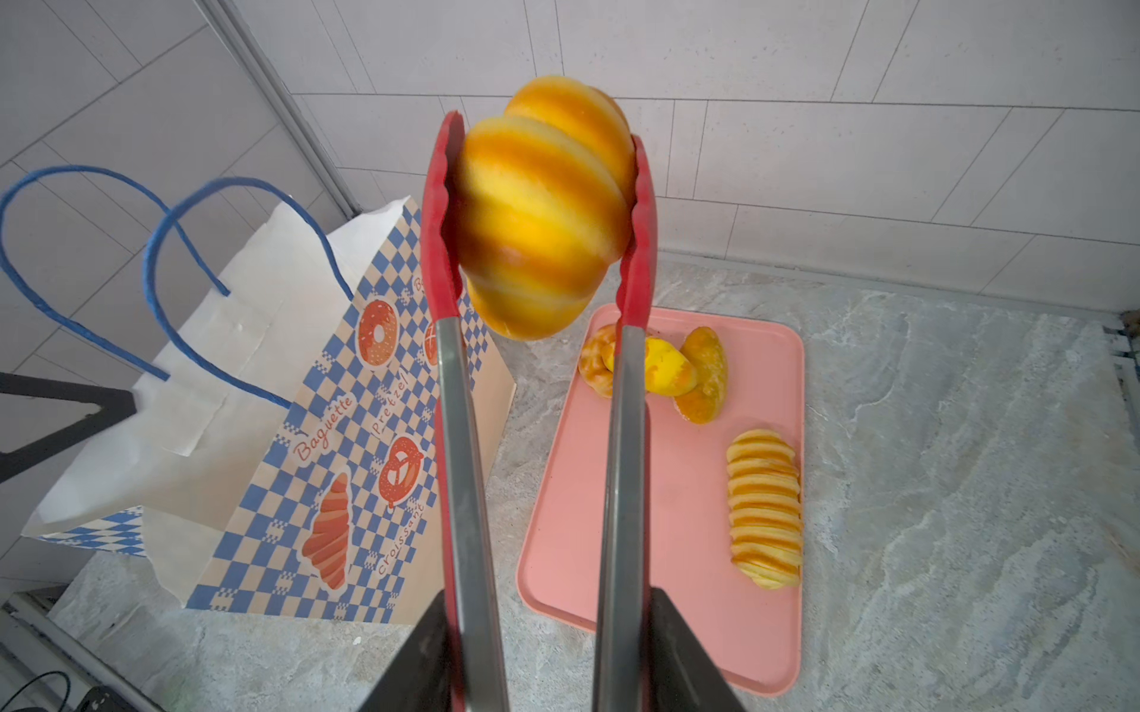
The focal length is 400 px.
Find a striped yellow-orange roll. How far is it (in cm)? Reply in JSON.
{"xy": [544, 167], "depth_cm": 10.3}
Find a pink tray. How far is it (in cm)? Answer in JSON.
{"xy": [742, 619], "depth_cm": 37.6}
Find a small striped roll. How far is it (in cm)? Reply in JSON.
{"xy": [766, 510], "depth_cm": 38.0}
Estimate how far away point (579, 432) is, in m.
0.49
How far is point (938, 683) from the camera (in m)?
0.34
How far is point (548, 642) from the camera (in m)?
0.40
